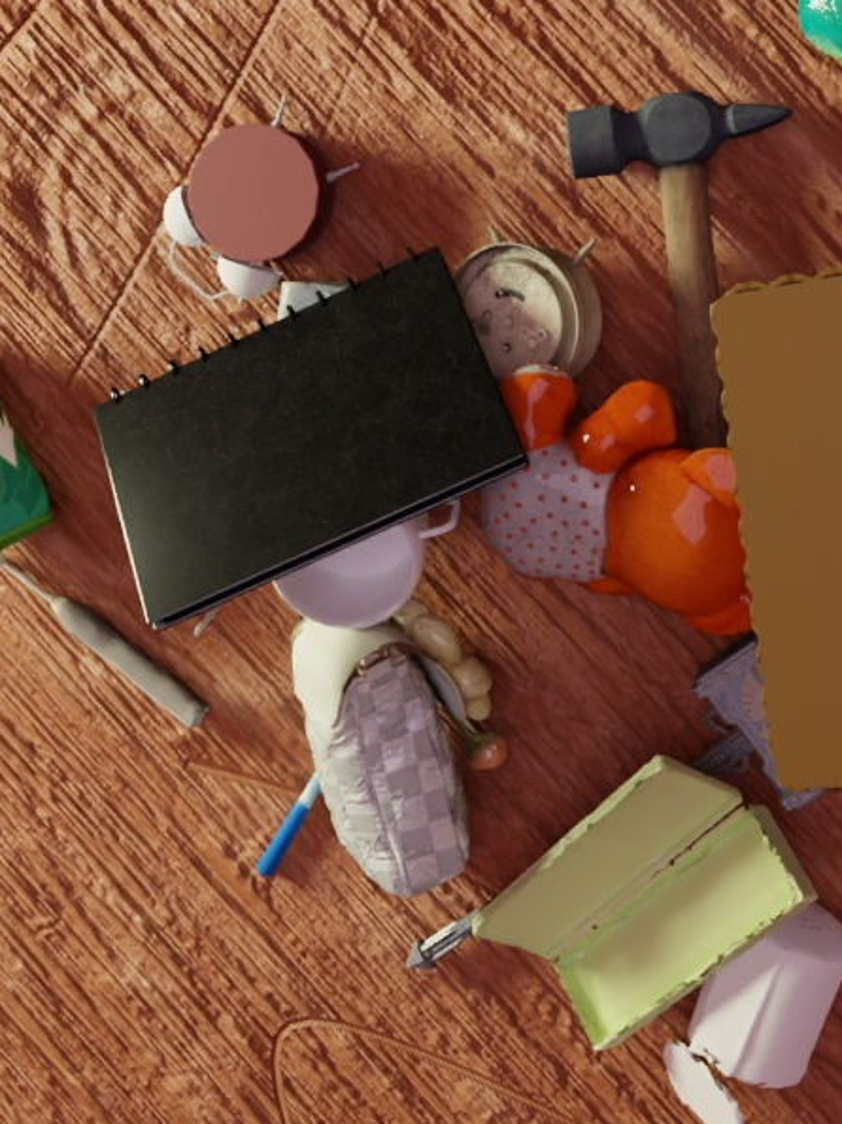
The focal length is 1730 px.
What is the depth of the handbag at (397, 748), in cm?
107.1
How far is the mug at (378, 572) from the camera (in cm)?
103.1
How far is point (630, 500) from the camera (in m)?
0.948
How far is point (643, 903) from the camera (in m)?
1.018
